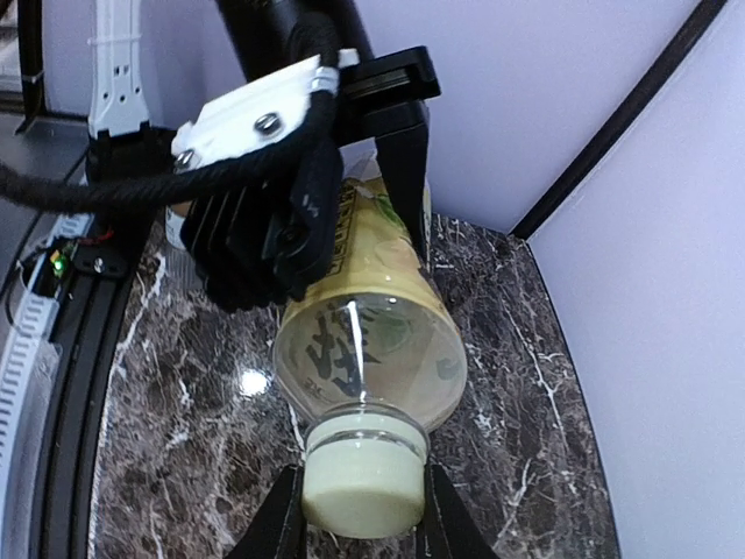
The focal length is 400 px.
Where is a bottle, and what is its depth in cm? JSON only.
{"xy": [370, 355], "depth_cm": 10.7}
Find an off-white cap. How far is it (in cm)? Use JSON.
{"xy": [363, 486], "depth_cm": 7.8}
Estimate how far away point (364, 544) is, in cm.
34.9
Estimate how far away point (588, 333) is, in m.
0.66
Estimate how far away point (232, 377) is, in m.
0.41
